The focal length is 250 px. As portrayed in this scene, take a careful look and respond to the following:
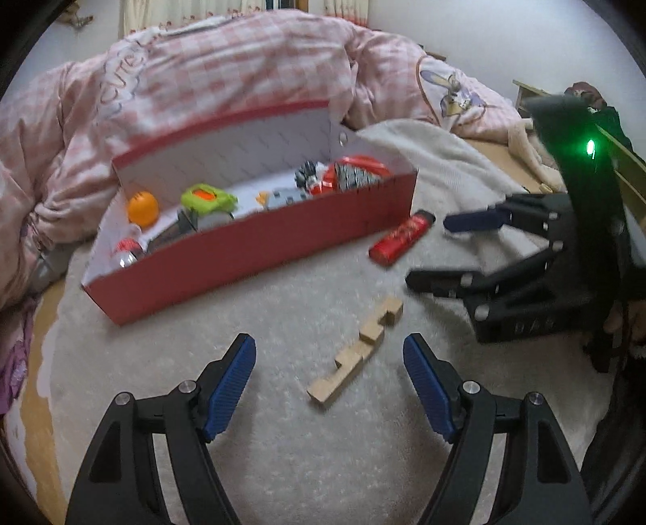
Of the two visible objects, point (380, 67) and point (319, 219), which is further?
point (380, 67)

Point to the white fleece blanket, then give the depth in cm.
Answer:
[283, 443], 10.1 cm

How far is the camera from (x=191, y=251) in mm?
139

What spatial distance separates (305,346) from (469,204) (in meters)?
0.22

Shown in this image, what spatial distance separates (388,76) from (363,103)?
83mm

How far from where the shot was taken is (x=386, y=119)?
41.5 cm

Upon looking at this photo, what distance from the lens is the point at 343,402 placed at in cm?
11.6

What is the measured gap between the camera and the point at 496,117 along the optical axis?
0.45 metres

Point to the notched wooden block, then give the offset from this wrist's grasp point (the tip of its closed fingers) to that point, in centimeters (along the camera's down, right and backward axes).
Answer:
[357, 350], offset (0.9, 1.6, 0.0)

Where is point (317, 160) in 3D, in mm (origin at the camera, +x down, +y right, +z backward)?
(-149, -15, -312)

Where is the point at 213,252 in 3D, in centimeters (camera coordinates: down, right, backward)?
(-1.2, -7.4, -14.8)

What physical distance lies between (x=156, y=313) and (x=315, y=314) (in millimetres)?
122

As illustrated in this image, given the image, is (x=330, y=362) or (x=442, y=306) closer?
(x=330, y=362)

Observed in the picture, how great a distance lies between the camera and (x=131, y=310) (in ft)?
0.46

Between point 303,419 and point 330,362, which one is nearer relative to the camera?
point 303,419

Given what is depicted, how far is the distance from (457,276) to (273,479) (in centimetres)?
14.8

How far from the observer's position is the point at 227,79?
8.23 inches

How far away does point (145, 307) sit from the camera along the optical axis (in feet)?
0.48

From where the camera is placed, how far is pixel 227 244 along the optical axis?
149mm
